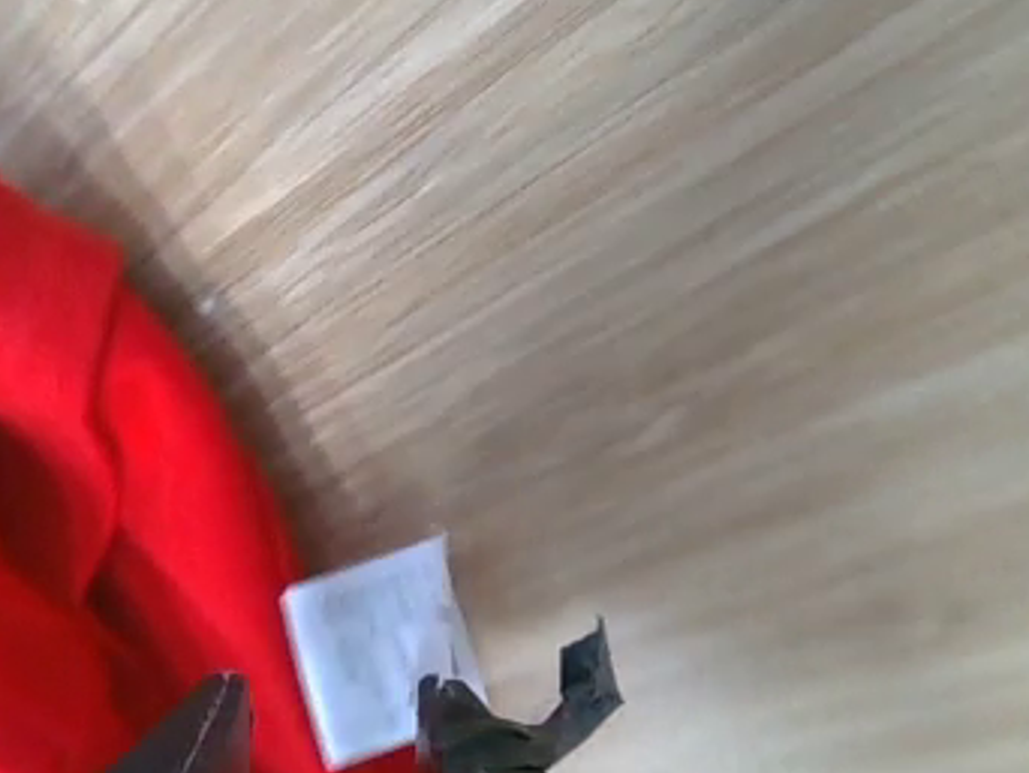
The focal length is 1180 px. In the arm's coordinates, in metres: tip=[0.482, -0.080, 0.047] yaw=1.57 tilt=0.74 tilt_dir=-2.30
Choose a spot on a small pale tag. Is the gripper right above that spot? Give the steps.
Small pale tag: pixel (377, 627)
Going straight down, the gripper lands at: (390, 655)
Error right in the image: about -0.003 m
Error up in the image: about 0.003 m
Image right, in the arm's axes = (cos(yaw), sin(yaw)) = (cos(1.57), sin(1.57)) = (0.001, 1.000)
Image up, in the arm's axes = (-sin(yaw), cos(yaw)) = (-1.000, 0.001)
Move = error right * image right + error up * image up = -0.003 * (0.001, 1.000) + 0.003 * (-1.000, 0.001) = (-0.003, -0.003) m
Target = tip + move = (0.482, -0.080) + (-0.003, -0.003) = (0.479, -0.083) m
Distance to move = sqrt((-0.003)^2 + (-0.003)^2) = 0.004 m
Lined up (within 0.02 m)? 0.004 < 0.02, so yes
